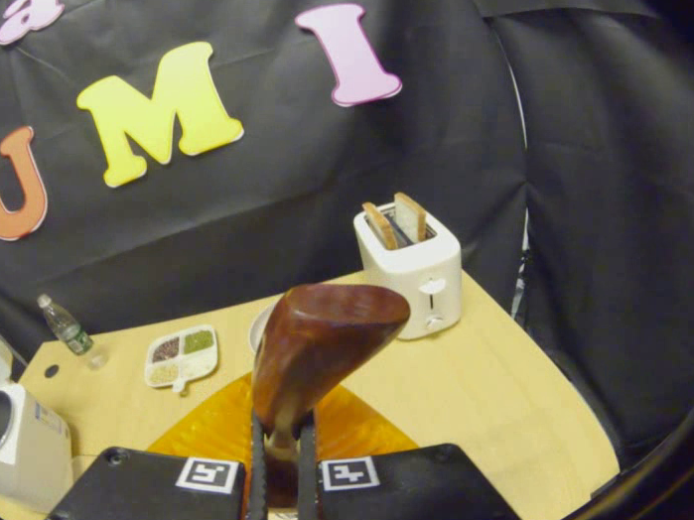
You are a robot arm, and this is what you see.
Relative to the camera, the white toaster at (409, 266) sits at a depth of 42.6 centimeters.
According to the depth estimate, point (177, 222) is 65.7 centimeters from the camera.
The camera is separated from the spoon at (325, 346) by 7.1 centimeters.
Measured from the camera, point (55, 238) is 55.9 centimeters away.
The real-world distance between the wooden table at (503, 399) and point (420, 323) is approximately 19.1 centimeters.
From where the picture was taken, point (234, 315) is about 64.9 centimeters away.
